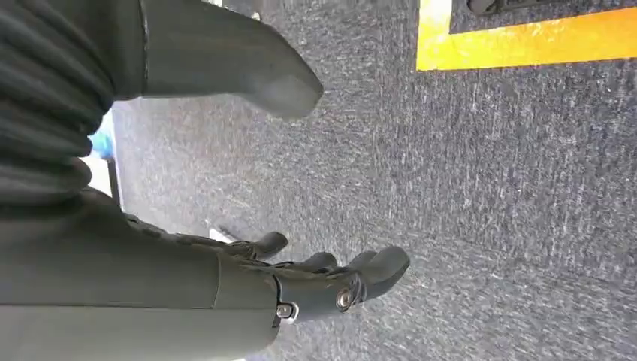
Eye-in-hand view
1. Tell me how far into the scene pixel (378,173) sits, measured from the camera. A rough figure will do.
Approx. 29 inches
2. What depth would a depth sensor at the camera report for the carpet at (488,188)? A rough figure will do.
Approx. 22 inches
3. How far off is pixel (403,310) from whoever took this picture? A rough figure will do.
Approx. 29 inches
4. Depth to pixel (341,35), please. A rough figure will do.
Approx. 29 inches
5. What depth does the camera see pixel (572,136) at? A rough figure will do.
Approx. 18 inches
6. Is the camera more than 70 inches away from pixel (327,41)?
Nope
